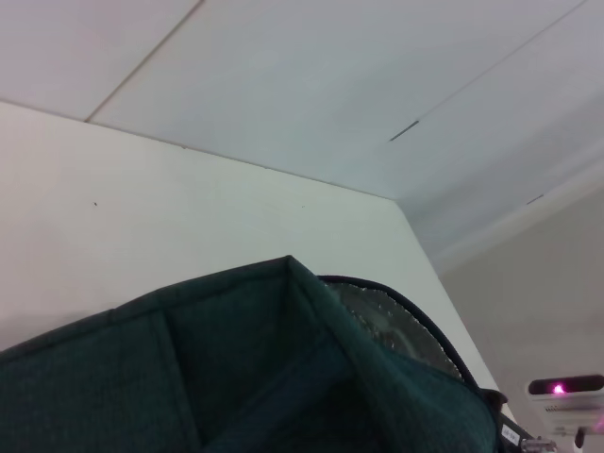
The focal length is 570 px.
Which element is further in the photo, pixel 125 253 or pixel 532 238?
pixel 532 238

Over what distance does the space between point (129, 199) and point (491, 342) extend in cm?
134.4

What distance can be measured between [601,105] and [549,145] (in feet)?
0.343

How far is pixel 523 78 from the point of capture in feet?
2.244

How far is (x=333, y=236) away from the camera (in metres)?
0.697

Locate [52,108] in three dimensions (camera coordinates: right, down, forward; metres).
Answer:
(-0.179, -0.089, 0.427)

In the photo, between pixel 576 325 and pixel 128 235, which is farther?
pixel 576 325

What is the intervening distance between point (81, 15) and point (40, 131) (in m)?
0.097

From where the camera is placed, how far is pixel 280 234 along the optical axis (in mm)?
604

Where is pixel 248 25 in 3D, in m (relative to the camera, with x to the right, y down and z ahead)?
(-0.035, -0.149, 0.424)

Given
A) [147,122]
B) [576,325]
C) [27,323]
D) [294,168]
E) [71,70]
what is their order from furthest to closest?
[576,325] > [294,168] > [147,122] > [71,70] > [27,323]

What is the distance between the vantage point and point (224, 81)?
476mm

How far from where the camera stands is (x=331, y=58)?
0.502 meters

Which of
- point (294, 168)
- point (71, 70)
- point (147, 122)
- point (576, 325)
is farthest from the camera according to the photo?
point (576, 325)

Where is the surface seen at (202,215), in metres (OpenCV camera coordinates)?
(-0.084, -0.012, 0.514)

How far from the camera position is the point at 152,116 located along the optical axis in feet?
1.585

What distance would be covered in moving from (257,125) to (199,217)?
0.114 metres

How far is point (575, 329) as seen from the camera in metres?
1.478

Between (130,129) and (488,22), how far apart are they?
343 millimetres

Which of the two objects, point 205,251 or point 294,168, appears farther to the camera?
point 294,168

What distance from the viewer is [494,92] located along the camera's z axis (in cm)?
69.0

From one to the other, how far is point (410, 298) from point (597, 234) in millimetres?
899

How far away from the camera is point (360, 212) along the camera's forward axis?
0.796 meters
